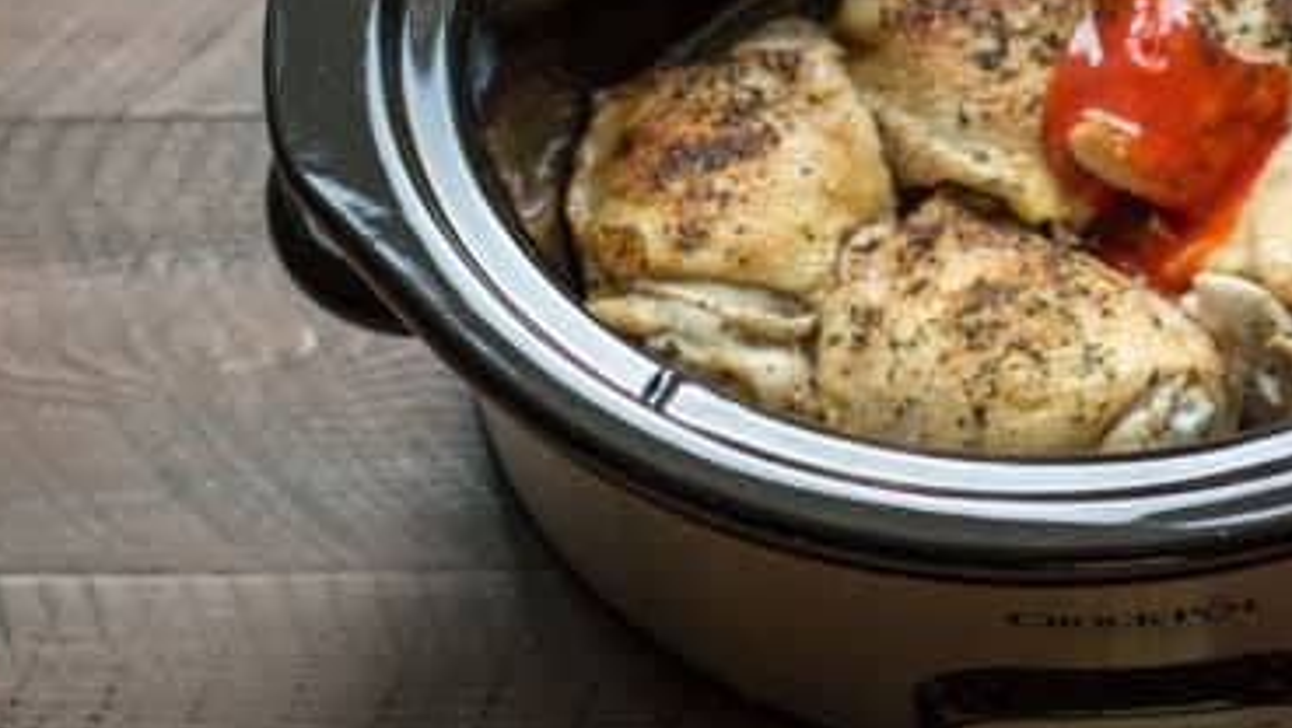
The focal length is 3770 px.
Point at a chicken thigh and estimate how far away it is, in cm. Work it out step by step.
Location: (1006, 344)
Opposite edges: (824, 306), (1230, 393)
Span in pixels = √((1230 − 824)² + (393 − 306)²) = 415 px
True span ≈ 10.4 cm
Depth = focal length × true span ÷ span in pixels = 3770 × 10.4 ÷ 415 = 94.5 cm
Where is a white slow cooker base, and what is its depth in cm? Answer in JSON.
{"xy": [1206, 617], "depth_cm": 87.1}
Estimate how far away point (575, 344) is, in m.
0.86
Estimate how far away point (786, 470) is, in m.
0.84
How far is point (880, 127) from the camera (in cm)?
103.4
